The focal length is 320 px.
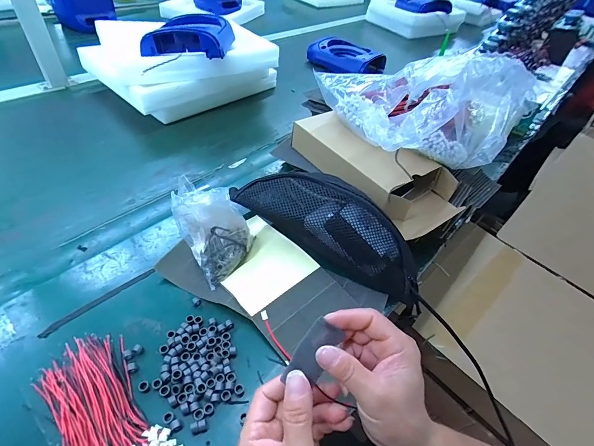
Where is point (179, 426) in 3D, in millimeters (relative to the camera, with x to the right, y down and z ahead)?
(-115, 198, 312)

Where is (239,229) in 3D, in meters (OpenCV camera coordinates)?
(-0.078, 0.009, 0.430)

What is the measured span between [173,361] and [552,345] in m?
0.937

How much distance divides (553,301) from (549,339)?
13.9 centimetres

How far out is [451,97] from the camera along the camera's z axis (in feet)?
1.279

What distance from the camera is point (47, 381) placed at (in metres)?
0.330

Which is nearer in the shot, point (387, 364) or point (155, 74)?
point (387, 364)

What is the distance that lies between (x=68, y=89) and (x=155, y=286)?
0.624 meters

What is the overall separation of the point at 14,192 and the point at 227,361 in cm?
46.8

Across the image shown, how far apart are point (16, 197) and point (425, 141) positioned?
2.140 feet

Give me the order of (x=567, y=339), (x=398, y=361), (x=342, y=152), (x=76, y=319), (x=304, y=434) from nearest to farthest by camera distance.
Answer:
1. (x=304, y=434)
2. (x=398, y=361)
3. (x=76, y=319)
4. (x=342, y=152)
5. (x=567, y=339)

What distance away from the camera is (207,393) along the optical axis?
0.331 m

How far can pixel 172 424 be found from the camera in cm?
31.1

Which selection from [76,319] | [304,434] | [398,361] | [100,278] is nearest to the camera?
[304,434]

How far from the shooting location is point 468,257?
0.880m

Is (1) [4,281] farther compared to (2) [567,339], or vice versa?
(2) [567,339]

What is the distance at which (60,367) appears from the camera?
1.105 feet

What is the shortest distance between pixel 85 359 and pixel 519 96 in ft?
2.160

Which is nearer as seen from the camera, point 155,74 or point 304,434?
point 304,434

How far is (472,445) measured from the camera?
28.3cm

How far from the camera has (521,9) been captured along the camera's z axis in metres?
1.127

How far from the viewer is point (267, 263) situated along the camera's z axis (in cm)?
45.3

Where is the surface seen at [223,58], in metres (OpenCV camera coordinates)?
(-0.157, -0.350, 0.682)
